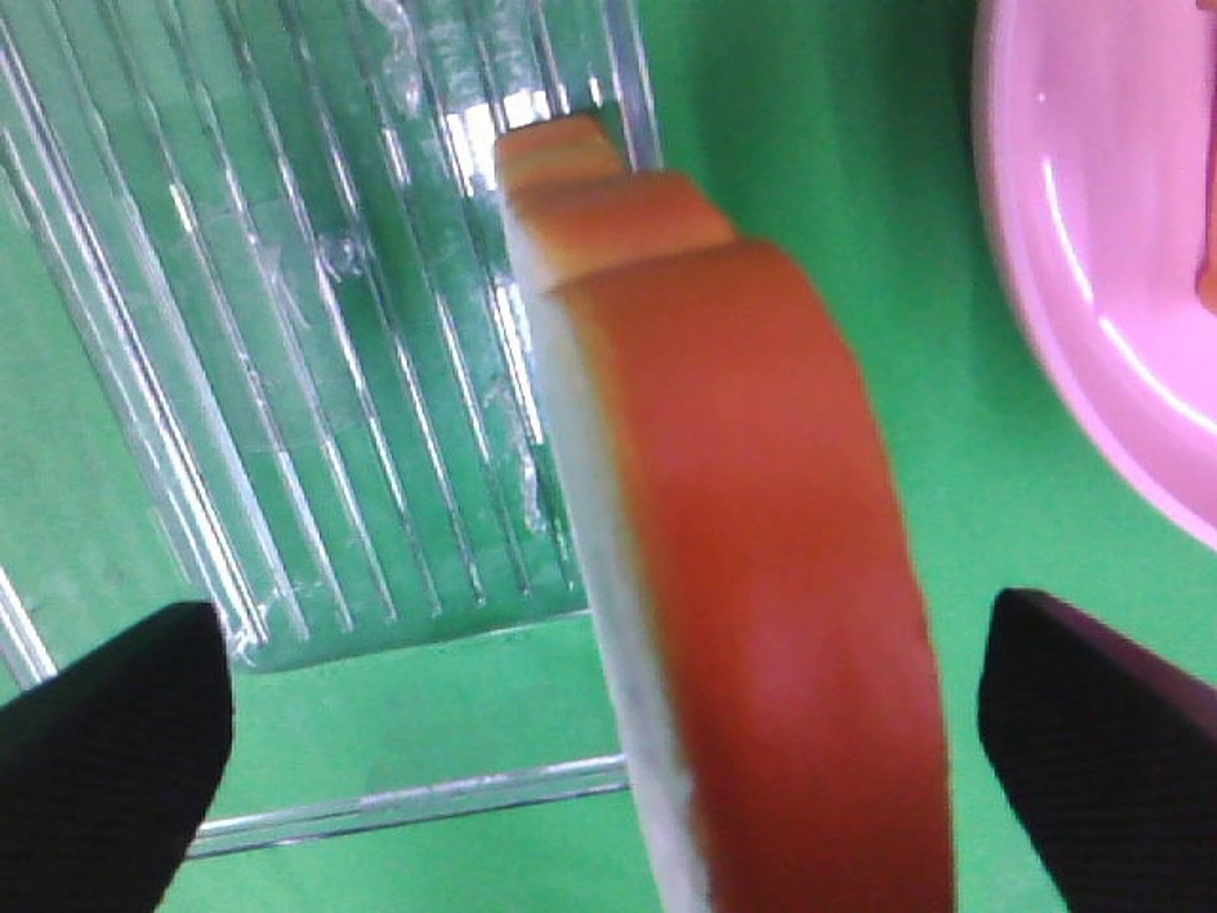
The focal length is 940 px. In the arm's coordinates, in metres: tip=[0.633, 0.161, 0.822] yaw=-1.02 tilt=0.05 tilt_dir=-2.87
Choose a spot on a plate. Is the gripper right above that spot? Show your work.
Plate: pixel (1092, 86)
Going straight down, the gripper lands at: (604, 398)
Error right in the picture ≈ 0.085 m
Error up in the picture ≈ 0.066 m
Picture right, in the arm's axes = (cos(yaw), sin(yaw)) = (cos(-1.02), sin(-1.02)) = (0.523, -0.852)
Picture up, in the arm's axes = (-sin(yaw), cos(yaw)) = (0.852, 0.523)
Move = error right · picture right + error up · picture up = 0.085 · (0.523, -0.852) + 0.066 · (0.852, 0.523) = (0.101, -0.038) m
New position = tip + move = (0.633, 0.161) + (0.101, -0.038) = (0.734, 0.123) m
Distance to move = √(0.101² + (-0.038)²) = 0.108 m
Lined up (within 0.02 m)? 0.108 ≥ 0.02, so no
